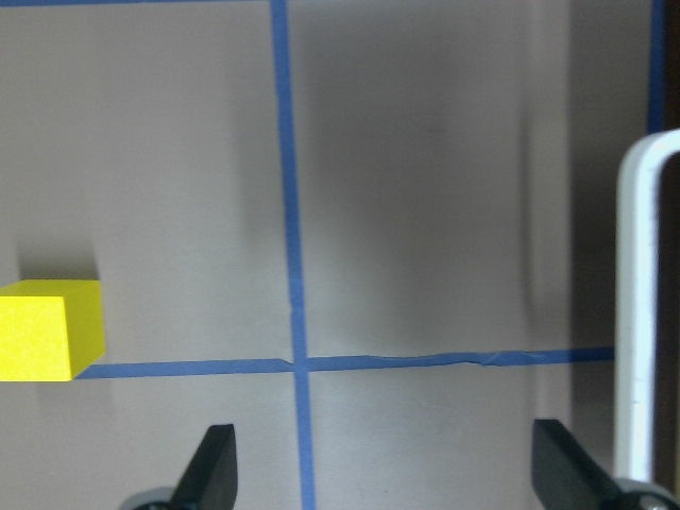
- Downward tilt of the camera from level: 82 degrees
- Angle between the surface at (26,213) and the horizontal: 0 degrees
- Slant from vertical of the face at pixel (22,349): 89 degrees
